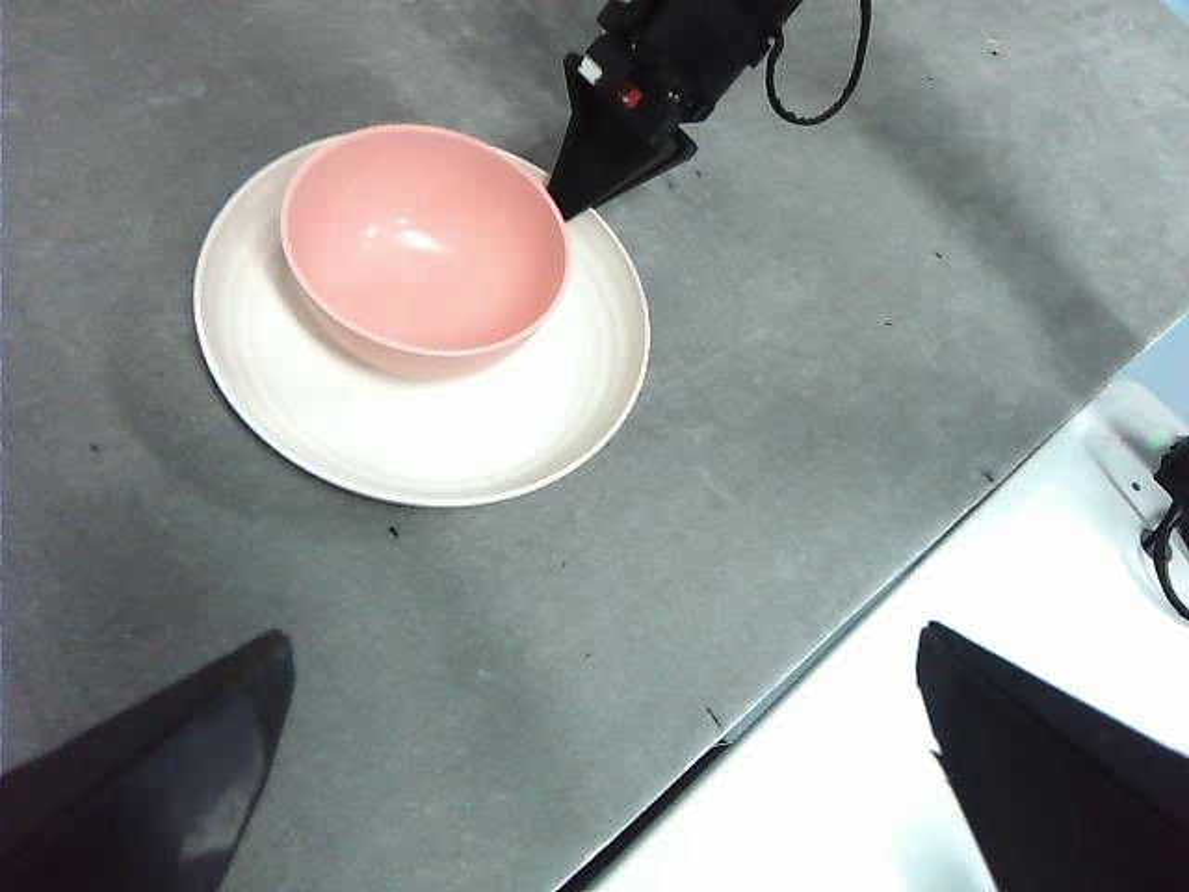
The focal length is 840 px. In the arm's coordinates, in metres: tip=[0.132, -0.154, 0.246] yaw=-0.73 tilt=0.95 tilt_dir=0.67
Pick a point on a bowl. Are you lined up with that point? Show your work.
Bowl: pixel (422, 238)
Spot straight below the gripper: (466, 859)
Offset right in the image ≈ -0.050 m
Offset up in the image ≈ 0.279 m
Image right, in the arm's axes = (cos(yaw), sin(yaw)) = (cos(-0.73), sin(-0.73)) = (0.745, -0.667)
Image up, in the arm's axes = (-sin(yaw), cos(yaw)) = (0.667, 0.745)
Move = offset right * image right + offset up * image up = -0.050 * (0.745, -0.667) + 0.279 * (0.667, 0.745) = (0.149, 0.241) m
Goal = tip + move = (0.132, -0.154) + (0.149, 0.241) = (0.281, 0.087) m
Length of the move = sqrt(0.149^2 + 0.241^2) = 0.283 m
Lined up (within 0.02 m)? 0.283 >= 0.02, so no
